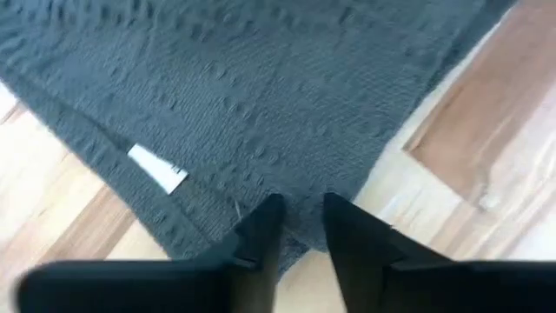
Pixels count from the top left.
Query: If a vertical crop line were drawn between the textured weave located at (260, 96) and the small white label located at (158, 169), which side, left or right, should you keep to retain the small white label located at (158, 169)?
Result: left
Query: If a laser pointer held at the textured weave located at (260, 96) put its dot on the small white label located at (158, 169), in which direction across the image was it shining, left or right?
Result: left
